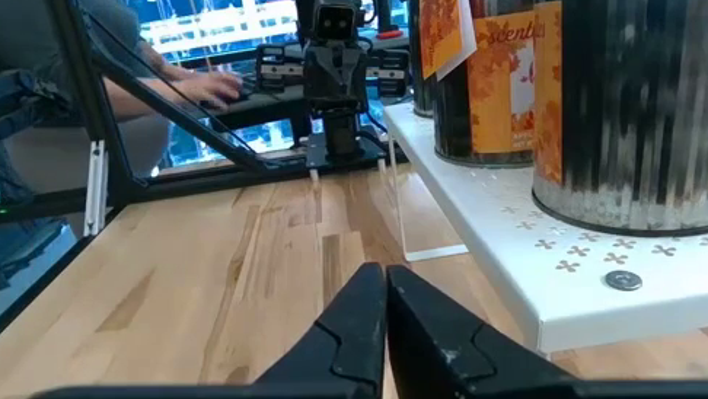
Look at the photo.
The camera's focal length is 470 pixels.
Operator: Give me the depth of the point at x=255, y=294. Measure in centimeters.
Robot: 45.6 cm.
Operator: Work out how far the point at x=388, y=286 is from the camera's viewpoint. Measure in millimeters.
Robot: 93 mm.
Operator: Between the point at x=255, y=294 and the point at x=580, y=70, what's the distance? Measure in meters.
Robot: 0.369 m.
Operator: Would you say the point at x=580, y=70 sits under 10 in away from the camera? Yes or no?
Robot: Yes.
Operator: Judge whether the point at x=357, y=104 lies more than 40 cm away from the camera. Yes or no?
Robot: Yes.
